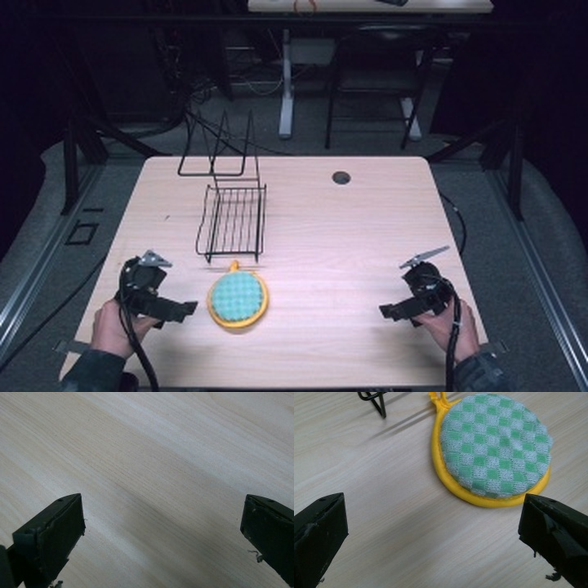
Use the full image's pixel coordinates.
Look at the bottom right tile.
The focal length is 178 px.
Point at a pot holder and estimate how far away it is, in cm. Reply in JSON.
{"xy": [493, 449], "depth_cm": 16.2}
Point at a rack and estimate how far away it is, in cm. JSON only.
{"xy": [381, 407], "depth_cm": 17.3}
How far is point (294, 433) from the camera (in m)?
0.181
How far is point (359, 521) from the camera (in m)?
0.165
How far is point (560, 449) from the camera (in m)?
0.198
